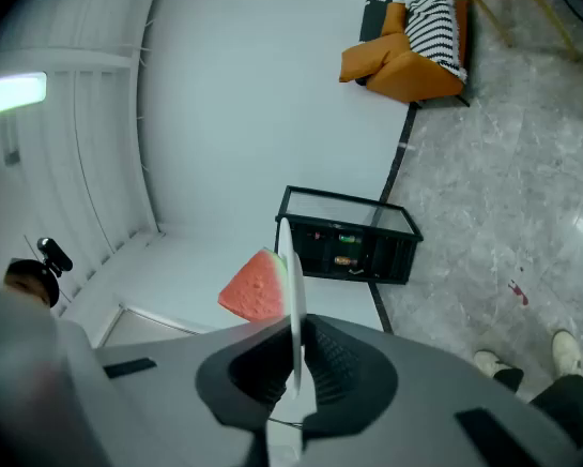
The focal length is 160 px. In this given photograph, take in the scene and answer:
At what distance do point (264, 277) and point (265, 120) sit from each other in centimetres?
149.0

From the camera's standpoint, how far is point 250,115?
3.961ft

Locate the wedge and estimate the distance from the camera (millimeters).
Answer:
[256,287], 136 millimeters

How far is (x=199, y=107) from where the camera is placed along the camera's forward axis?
1174 mm

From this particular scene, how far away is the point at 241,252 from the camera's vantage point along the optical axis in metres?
1.837

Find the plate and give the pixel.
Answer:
[294,289]

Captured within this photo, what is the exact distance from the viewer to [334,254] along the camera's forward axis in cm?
127.9

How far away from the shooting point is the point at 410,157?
1153 millimetres

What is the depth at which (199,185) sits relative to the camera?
1.559 metres

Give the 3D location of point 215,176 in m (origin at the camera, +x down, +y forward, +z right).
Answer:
(-0.565, 1.502, -0.755)

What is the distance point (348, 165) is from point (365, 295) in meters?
1.283

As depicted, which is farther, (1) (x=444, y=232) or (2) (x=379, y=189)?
(2) (x=379, y=189)

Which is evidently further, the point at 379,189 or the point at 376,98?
the point at 379,189

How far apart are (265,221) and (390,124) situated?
1.530 metres

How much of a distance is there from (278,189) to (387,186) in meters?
1.073

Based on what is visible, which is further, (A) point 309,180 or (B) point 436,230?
(A) point 309,180

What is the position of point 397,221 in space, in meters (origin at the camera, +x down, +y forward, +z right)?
(-0.109, 1.180, 0.878)

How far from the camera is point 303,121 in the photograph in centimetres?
120.9

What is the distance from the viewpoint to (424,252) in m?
0.910
